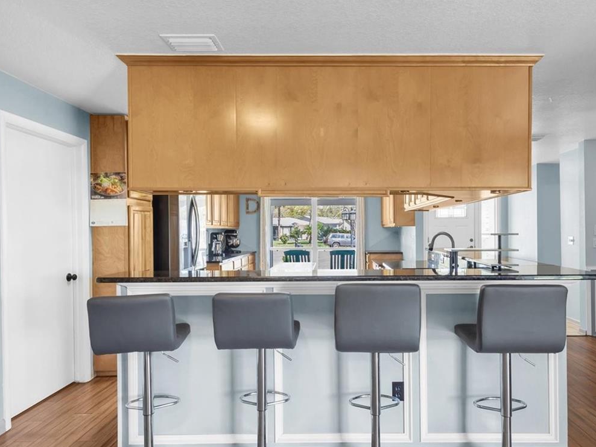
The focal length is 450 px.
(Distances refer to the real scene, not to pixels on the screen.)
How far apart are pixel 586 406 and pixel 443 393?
54.4 inches

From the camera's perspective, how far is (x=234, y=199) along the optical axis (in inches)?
292

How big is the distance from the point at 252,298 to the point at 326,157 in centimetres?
104

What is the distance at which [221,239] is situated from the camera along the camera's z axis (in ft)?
21.7

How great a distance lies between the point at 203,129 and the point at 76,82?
1.16 meters

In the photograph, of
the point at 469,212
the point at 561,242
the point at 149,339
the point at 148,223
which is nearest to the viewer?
the point at 149,339

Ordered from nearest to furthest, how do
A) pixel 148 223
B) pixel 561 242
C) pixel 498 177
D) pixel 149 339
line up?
pixel 149 339 < pixel 498 177 < pixel 148 223 < pixel 561 242

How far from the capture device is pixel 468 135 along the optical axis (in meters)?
2.75

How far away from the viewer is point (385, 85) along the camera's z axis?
2783 millimetres

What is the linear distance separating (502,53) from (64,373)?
13.8ft

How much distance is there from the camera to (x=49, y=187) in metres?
3.82

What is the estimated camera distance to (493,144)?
2740 mm

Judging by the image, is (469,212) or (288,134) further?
(469,212)

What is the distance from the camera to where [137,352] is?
262cm

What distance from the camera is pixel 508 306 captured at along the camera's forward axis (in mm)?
2118

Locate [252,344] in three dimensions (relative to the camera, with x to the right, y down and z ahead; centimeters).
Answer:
(-22, 62, 231)

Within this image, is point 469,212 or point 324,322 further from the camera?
point 469,212

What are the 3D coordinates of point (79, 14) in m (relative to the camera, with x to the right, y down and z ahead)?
(-1.06, -1.02, 2.35)

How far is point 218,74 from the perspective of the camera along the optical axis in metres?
2.88

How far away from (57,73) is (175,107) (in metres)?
0.94

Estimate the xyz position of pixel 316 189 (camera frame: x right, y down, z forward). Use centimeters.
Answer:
(13, -22, 286)

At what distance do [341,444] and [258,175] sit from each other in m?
1.72

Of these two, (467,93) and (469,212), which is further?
(469,212)
